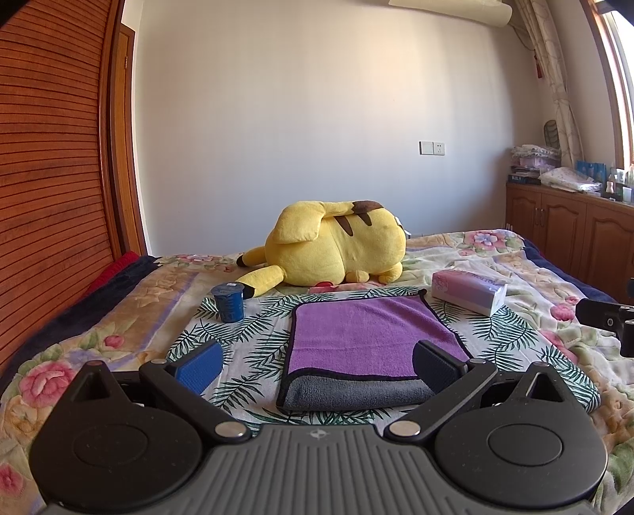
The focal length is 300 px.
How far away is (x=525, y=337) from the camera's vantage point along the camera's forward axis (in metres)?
0.42

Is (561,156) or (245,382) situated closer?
(245,382)

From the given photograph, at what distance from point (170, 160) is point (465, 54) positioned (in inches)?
78.92

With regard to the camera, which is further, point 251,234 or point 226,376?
point 251,234

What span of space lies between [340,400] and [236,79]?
5.749 ft

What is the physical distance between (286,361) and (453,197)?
5.359 ft

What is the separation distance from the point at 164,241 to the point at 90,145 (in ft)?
3.88

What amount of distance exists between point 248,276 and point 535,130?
2108mm

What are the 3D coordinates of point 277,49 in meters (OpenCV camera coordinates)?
(-0.252, -1.313, 1.342)

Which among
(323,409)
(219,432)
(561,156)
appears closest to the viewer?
(219,432)

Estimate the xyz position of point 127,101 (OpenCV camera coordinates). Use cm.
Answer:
(-120.8, -108.6, 131.7)

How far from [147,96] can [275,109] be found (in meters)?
0.87

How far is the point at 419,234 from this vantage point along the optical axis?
5.690ft

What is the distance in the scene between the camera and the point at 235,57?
4.403ft

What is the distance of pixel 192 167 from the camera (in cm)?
156.8

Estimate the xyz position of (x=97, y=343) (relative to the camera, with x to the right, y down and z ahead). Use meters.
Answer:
(-0.424, 0.131, 0.433)

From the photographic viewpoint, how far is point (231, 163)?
5.155 ft

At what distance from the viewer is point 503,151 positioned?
1.54 meters

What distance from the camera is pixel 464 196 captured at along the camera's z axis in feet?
5.42

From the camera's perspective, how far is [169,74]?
1346mm

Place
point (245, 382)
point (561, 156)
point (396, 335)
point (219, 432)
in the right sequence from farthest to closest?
point (561, 156)
point (396, 335)
point (245, 382)
point (219, 432)

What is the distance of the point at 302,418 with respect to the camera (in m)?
0.31

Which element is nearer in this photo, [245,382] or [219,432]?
[219,432]
